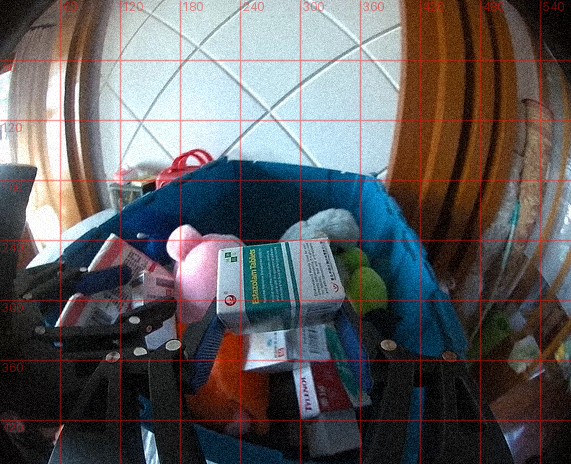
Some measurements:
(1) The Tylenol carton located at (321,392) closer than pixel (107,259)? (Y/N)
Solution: Y
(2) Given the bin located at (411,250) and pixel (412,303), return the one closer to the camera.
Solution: That would be pixel (412,303).
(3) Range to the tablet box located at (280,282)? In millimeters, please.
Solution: Around 93 mm.
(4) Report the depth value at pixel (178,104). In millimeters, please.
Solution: Roughly 665 mm from the viewpoint.
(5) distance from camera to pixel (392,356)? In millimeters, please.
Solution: Approximately 63 mm.
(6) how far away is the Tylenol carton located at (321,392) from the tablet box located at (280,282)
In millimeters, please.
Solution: Approximately 88 mm.
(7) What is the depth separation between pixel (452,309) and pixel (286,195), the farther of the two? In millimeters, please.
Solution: 430 mm.
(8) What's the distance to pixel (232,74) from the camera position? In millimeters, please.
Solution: 591 mm or so.
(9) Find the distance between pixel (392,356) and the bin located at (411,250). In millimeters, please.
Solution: My estimate is 184 mm.
